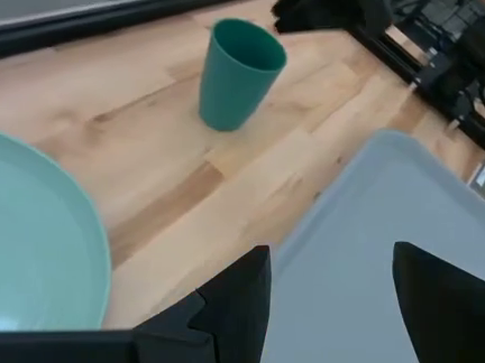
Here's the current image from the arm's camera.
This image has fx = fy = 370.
Which way along the image's horizontal axis does the plate at pixel (23, 264) need to go to meet the cup at pixel (230, 82)? Reply with left or right.
Right
Does the cup at pixel (230, 82) span more than 5 cm in width? Write 1 for yes and 0 for no.
1
Assuming the plate at pixel (23, 264) stays put, should the cup at pixel (230, 82) be carried down or up in the picture to reach it?
Down
